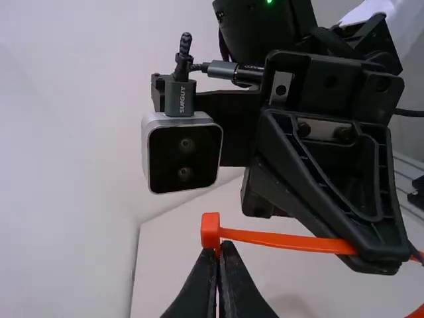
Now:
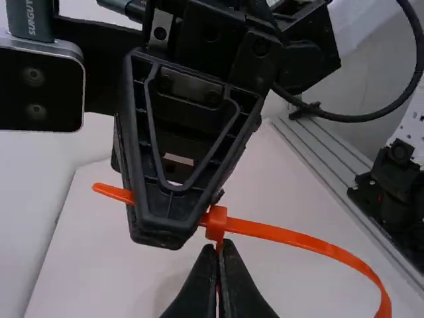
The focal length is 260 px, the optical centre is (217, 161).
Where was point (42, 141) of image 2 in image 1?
[112, 203]
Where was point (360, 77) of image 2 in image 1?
hidden
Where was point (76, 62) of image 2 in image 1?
moved
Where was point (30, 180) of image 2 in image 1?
[109, 239]
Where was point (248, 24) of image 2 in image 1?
moved
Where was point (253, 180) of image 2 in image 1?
hidden
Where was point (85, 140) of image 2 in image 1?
[146, 197]
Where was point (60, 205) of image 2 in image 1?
[134, 259]
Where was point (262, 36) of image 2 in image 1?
moved
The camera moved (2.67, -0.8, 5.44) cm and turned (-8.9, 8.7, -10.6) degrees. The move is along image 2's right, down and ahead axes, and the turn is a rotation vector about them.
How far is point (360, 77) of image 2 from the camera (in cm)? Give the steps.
Same point in image 1: hidden, so can't triangulate
Depth ≈ 95.6 cm
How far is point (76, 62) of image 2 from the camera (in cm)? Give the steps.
Same point in image 1: it moved, so can't triangulate
Depth ≈ 11.9 cm
